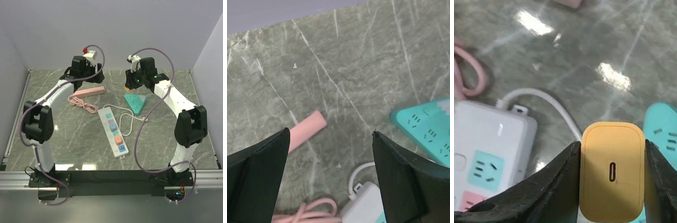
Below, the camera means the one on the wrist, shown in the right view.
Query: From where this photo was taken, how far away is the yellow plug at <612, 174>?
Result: 0.131 m
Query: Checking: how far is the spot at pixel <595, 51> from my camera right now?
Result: 0.330 m
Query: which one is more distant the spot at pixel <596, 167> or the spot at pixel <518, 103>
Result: The spot at pixel <518, 103>
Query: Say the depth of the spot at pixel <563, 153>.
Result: 0.131 m
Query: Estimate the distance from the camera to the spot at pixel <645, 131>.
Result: 0.283 m
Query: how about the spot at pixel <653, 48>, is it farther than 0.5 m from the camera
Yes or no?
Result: No
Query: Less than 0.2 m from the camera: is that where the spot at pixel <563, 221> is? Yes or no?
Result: Yes
